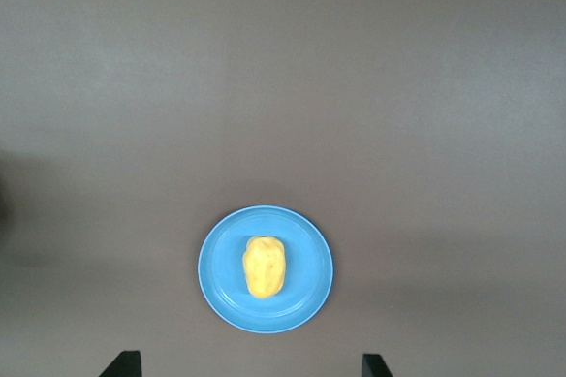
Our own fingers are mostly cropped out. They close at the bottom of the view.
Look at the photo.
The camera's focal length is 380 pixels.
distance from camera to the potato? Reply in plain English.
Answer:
0.514 m.
